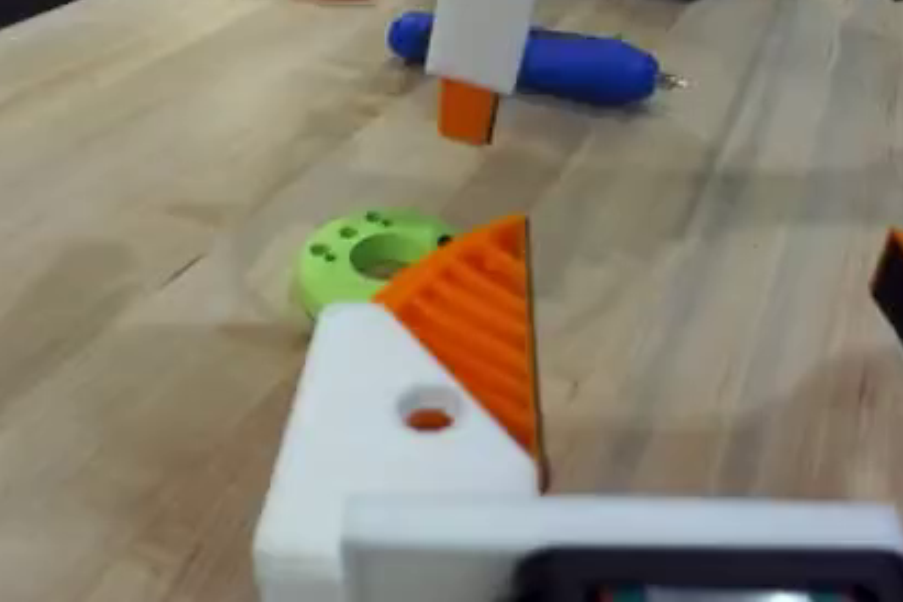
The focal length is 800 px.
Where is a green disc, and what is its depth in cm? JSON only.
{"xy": [376, 240], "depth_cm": 41.5}
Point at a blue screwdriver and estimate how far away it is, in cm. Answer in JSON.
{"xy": [592, 71], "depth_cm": 56.6}
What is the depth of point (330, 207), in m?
0.463
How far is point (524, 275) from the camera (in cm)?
16.7
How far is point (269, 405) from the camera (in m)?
0.346
